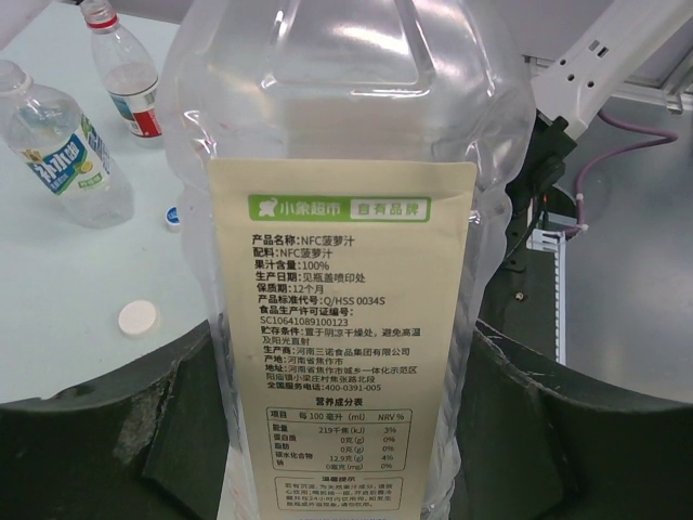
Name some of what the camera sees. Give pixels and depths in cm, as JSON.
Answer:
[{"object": "white cap", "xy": [136, 316], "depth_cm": 45.0}, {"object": "blue cap", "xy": [171, 217], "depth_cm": 50.2}, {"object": "red-labelled bottle", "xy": [125, 76], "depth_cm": 48.5}]

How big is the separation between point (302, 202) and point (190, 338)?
0.05 m

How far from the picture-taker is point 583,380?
82 mm

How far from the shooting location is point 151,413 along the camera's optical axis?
79 millimetres

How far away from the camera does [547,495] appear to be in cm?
7.3

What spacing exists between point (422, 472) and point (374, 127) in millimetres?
94

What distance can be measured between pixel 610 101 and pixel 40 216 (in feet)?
2.67

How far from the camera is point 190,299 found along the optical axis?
18.32 inches

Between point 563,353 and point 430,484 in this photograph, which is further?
point 563,353

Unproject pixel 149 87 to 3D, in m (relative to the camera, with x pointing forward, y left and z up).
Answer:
(0.504, 0.241, 0.212)

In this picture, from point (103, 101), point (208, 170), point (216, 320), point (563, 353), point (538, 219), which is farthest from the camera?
point (103, 101)

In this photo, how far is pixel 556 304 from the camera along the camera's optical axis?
47.1cm

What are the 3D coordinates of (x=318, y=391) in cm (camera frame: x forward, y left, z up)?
(10.6, 0.8, -3.2)

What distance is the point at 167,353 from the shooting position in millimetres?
100

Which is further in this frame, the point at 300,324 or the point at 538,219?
the point at 538,219

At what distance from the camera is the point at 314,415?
0.358 feet

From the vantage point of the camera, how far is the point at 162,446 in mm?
84
